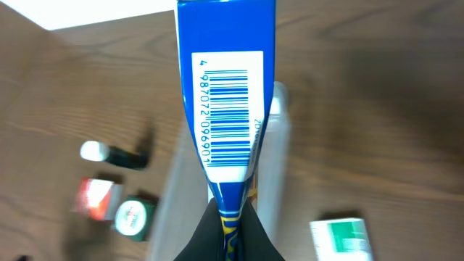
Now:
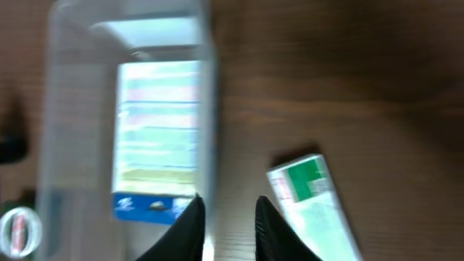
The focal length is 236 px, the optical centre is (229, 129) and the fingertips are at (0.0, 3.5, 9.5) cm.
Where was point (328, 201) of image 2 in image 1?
[360, 260]
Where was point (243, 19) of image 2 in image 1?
[313, 104]
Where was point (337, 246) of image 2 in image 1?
out of view
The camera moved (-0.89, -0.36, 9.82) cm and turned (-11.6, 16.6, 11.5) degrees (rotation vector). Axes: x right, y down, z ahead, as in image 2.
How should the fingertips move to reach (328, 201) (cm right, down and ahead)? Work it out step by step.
Match in image 1: (360, 260)
Lens distortion: small
With the camera's turn undone = (360, 260) rotated by (11.6, -16.6, -11.5) degrees = (290, 176)
Shift in x = 290 − 328 = -38 px
Pixels from centre = 290 − 229 = 61 px
Depth = (focal length × move right − pixels from centre × move ahead) / shift = (236 × (-0.89) − 61 × 9.82) / (-38) = (-210.04 − 599.02) / (-38) = -809.06 / (-38) = 21.3 cm
Right of the camera = (x − centre x) × depth / focal length = (328 − 229) × 21.3 / 236 = 8.9 cm
Down from the camera = (y − centre y) × depth / focal length = (201 − 129) × 21.3 / 236 = 6.5 cm
From the fingertips = (right, down, depth) − fingertips = (8.9, 6.5, 21.3) − (0.0, 3.5, 9.5) = (8.9, 3.0, 11.8) cm
Would closing now pinch that exact spot? no
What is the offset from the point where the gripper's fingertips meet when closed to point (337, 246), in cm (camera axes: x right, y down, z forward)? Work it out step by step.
Match in image 1: out of view, so can't triangulate
Depth by eye ≈ 22.0 cm
Right of the camera ≈ 10.2 cm
Down from the camera ≈ 11.0 cm
From the fingertips = (right, down, depth) − fingertips = (10.2, 11.0, 22.0) − (0.0, 3.5, 9.5) = (10.2, 7.5, 12.5) cm
Would closing now pinch that exact spot? no
